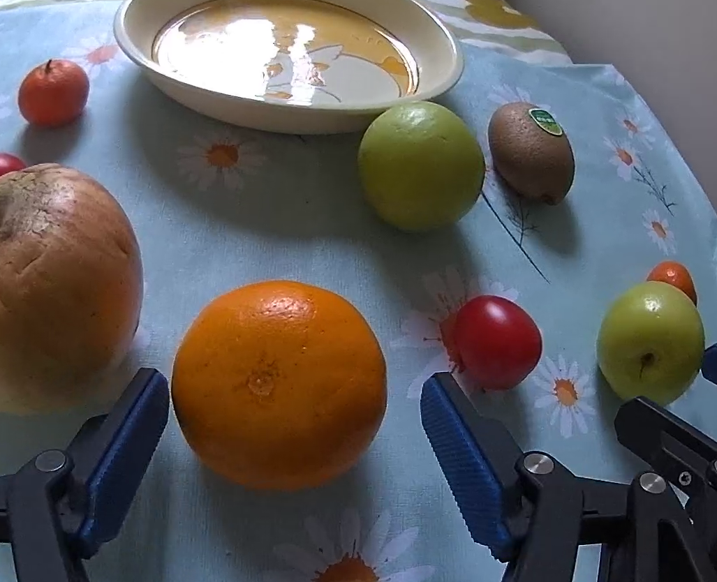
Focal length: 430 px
how far away is the cherry tomato at (496, 342) from the camera in this shot
Use centimetres.

About 14.2 centimeters

Not the pixel distance, the real one: how far is the bowl at (447, 46) from the surface at (68, 88)? Use centimetres.

About 21.2 centimeters

How far does the bowl at (447, 46) lie from the point of view of this shot? Use centimetres.

About 22.6 centimeters

If you measured straight from the cherry tomato at (496, 342) to the surface at (556, 211) with a ruler, what would you get? Use centimetres.

About 12.2 centimeters

Does the surface at (68, 88) or the surface at (100, 271) sit farther from the camera?

The surface at (68, 88)

Please tell me the depth of the big russet apple at (28, 286) as seen from the camera. Use centimetres.

About 7.2 centimeters

Which sits in front relative to the camera, the surface at (417, 536) or the surface at (556, 211)?

The surface at (417, 536)

camera to the surface at (352, 208) longer than camera to the surface at (181, 322)?

Yes

